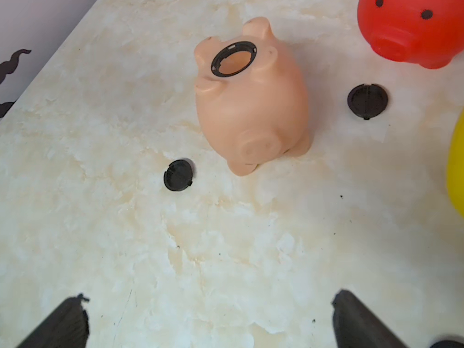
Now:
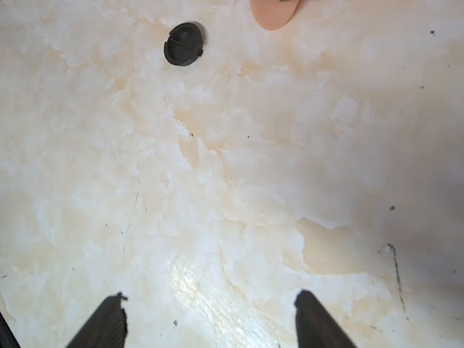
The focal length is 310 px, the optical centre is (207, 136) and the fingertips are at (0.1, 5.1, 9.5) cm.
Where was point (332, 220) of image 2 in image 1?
[274, 327]
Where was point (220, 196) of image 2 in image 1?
[196, 299]
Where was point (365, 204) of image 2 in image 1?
[296, 316]
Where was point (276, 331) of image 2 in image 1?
out of view
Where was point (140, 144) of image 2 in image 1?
[137, 249]
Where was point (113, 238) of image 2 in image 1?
[106, 328]
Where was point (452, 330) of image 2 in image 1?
out of view
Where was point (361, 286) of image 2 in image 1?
out of view
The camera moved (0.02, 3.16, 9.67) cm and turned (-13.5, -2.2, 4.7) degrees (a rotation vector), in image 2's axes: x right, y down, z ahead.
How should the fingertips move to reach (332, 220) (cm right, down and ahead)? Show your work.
In image 1: (274, 327)
Lens distortion: small
Corrected for the turn = (274, 327) rotated by (13.5, 2.2, -4.7) degrees = (290, 233)
Shift in x = 290 − 332 = -42 px
Pixels from centre = 290 − 207 = 83 px
Depth = (focal length × move right − pixels from centre × move ahead) ÷ shift = (310 × 0.02 − 83 × 9.67) ÷ (-42) = (6.2 − 802.61) ÷ (-42) = -796.41 ÷ (-42) = 19.0 cm
Right of the camera ≈ 7.7 cm
Down from the camera ≈ 4.8 cm
From the fingertips = (right, down, depth) − fingertips = (7.7, 4.8, 19.0) − (0.1, 5.1, 9.5) = (7.6, -0.3, 9.5) cm
Between the fingers? no
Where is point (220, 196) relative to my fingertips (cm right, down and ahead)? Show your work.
In image 1: (196, 299)
Lens distortion: small, but non-square pixels can throw off triangulation
Estimated depth ≈ 22.3 cm
Right of the camera ≈ 0.9 cm
Down from the camera ≈ 4.0 cm
From the fingertips = (right, down, depth) − fingertips = (0.9, 4.0, 22.3) − (0.1, 5.1, 9.5) = (0.8, -1.1, 12.8) cm
Between the fingers? no
